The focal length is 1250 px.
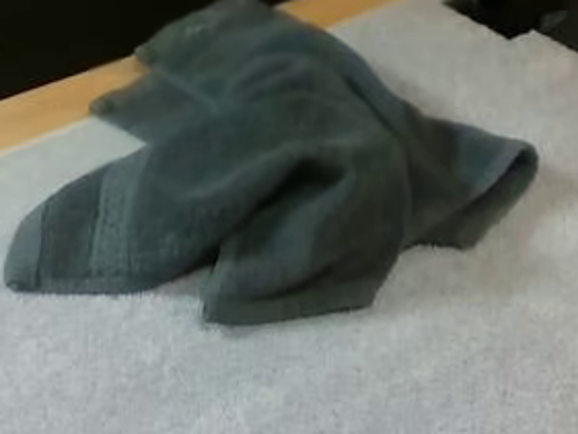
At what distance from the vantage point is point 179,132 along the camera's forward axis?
0.684 metres

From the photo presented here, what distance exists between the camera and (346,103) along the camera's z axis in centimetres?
72.3

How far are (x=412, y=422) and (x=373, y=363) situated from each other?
0.133ft

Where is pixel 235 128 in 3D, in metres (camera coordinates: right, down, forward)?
(-0.030, -0.050, 0.709)

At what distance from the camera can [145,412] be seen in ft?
1.861

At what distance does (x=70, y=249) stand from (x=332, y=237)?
0.437 feet

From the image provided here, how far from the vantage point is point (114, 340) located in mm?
601

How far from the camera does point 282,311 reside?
62.0cm

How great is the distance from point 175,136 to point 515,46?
27.5cm

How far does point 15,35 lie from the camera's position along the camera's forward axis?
1069 mm

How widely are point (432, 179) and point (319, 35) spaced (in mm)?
137

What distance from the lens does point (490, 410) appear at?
1.885ft

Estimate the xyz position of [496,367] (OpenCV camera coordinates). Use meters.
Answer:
(0.099, 0.072, 0.597)

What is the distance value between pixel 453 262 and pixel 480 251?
0.058 ft

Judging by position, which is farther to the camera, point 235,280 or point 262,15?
point 262,15

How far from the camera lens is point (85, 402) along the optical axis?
57.1 cm

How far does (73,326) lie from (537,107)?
13.05 inches

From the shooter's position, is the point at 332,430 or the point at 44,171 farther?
the point at 44,171

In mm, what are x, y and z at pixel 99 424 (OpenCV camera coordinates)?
(-84, 92, 561)

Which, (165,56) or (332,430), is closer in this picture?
(332,430)

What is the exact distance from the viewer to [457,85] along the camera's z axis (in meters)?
0.794
